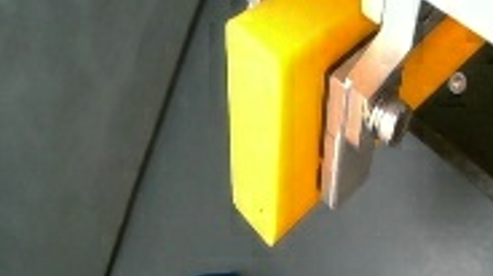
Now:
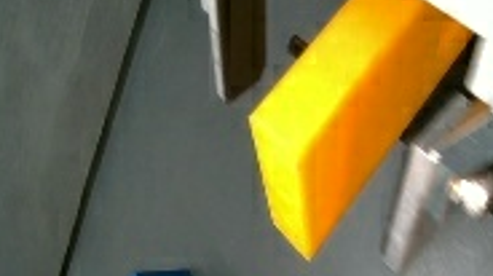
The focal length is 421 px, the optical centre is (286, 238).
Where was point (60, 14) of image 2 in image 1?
[117, 29]
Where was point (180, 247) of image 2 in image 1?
[229, 251]
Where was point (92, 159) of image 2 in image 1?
[140, 164]
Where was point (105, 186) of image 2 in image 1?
[153, 190]
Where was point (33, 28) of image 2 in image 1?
[91, 41]
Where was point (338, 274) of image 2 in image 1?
out of view
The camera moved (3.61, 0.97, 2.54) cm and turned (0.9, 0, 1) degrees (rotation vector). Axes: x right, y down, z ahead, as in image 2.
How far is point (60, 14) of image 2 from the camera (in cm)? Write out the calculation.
In image 1: (117, 29)
Lens distortion: small, but non-square pixels can throw off triangulation
Depth by eye ≈ 34.8 cm
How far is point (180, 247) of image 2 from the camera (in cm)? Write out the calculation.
In image 1: (229, 251)
Lens distortion: small
Corrected for the turn = (229, 251) rotated by (-0.9, 0, -1) degrees = (229, 259)
Shift in x = 229 - 180 = 49 px
Pixels from centre = 229 - 286 = -57 px
Depth = (focal length × move right - pixels from centre × move ahead) / shift = (421 × 3.61 - (-57) × 2.54) / 49 = (1519.81 - (-144.78)) / 49 = 1664.59 / 49 = 34.0 cm
